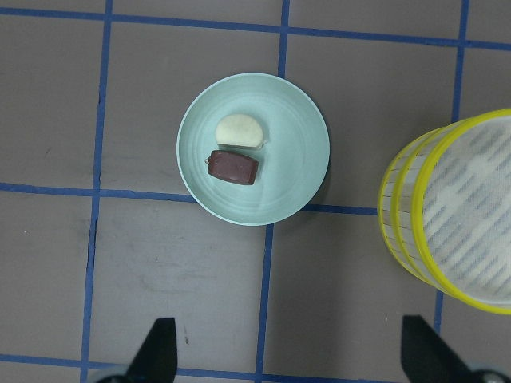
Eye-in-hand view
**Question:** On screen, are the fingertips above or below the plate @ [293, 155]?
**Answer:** below

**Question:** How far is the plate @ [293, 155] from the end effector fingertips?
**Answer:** roughly 36.6 centimeters

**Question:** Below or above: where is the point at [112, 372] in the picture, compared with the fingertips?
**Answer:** below

